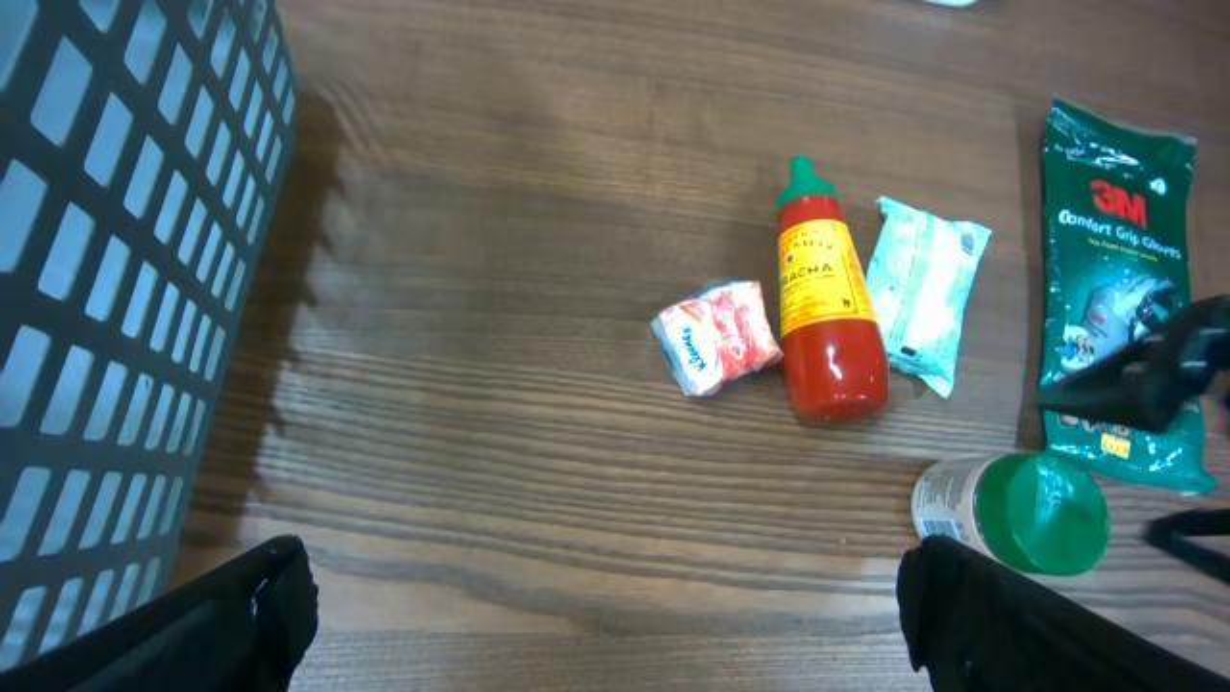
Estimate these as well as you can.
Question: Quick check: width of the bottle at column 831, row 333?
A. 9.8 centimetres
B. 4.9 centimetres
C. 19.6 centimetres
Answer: B

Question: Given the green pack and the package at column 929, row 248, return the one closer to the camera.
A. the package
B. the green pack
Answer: A

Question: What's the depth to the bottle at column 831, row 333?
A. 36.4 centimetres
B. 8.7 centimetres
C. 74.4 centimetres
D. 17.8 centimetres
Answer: A

